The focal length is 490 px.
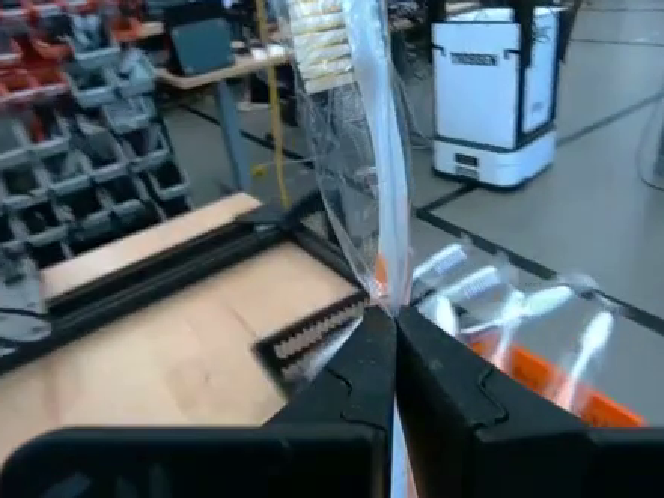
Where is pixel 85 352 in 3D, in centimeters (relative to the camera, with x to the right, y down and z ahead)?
(-24.6, 10.3, 48.8)

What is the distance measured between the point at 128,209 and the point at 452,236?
1405mm

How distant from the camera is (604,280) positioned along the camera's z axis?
175.9 cm

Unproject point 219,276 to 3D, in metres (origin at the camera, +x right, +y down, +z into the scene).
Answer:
(-0.132, 0.031, 0.572)

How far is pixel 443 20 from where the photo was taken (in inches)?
90.29

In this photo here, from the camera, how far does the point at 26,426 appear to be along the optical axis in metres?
0.42

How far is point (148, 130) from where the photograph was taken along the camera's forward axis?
2.02 meters

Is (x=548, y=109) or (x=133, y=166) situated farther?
(x=548, y=109)

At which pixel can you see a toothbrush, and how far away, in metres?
(356, 166), 0.111 metres

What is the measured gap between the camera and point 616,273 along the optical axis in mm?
1792

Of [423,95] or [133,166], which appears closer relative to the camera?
[133,166]

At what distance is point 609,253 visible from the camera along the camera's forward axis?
6.223ft

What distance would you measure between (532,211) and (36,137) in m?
2.10

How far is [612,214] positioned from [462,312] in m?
2.13

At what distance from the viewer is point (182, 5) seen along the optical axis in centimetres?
188.0

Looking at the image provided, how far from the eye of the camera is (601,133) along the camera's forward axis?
9.409ft

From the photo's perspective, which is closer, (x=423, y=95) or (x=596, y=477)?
(x=596, y=477)

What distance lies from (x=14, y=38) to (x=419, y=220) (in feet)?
5.78
